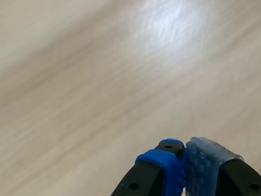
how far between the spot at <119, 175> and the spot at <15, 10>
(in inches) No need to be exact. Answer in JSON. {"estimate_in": 5}
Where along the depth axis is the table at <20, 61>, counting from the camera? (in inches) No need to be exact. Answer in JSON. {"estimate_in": 9}
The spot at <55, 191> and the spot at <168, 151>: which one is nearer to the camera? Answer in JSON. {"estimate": "spot at <168, 151>"}
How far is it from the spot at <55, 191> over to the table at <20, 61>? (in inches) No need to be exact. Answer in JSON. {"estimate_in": 4}
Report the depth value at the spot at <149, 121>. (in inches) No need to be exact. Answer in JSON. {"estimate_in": 8}
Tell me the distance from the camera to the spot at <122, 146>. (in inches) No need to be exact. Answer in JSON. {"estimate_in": 8}
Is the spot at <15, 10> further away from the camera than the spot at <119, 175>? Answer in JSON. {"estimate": true}
